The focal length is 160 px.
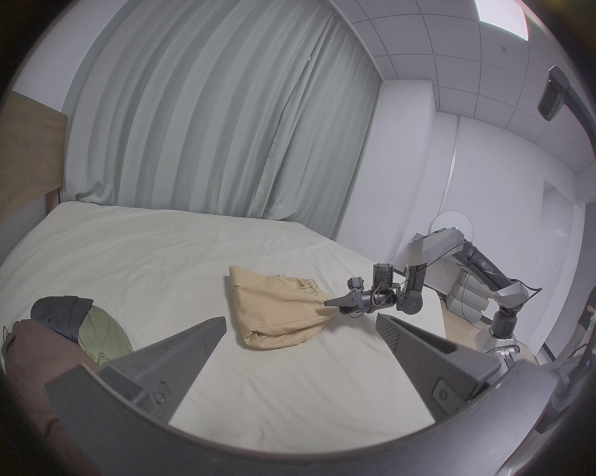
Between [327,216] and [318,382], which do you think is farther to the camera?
[327,216]

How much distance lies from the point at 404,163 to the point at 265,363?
2.398 meters

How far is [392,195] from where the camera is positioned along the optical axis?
1.891 metres

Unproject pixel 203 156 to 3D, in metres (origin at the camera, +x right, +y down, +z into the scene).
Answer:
(-0.614, -0.534, 0.888)

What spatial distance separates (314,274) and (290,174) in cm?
106.8

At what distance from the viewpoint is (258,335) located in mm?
275

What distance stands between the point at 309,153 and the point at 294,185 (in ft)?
1.127

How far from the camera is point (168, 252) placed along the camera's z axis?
452 millimetres

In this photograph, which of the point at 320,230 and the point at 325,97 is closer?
the point at 325,97

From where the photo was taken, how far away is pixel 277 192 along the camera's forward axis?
1.436 meters

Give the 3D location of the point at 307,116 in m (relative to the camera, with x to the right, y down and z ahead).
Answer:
(0.086, -1.107, 1.240)

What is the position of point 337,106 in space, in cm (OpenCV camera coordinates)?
(42.6, -140.8, 139.7)

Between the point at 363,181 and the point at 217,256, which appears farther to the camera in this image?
the point at 363,181

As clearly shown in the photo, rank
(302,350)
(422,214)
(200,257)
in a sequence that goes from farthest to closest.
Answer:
(422,214), (200,257), (302,350)

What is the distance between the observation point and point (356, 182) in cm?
210.5

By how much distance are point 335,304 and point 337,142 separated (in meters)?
1.828

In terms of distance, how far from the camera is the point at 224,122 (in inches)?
34.73

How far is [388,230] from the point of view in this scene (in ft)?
6.434

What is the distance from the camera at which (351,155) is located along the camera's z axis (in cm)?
187.7

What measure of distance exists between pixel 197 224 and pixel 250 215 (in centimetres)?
57.3

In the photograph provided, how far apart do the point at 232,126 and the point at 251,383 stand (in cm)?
128.4

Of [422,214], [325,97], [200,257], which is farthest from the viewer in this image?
[422,214]

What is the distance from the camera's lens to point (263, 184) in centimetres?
127.9
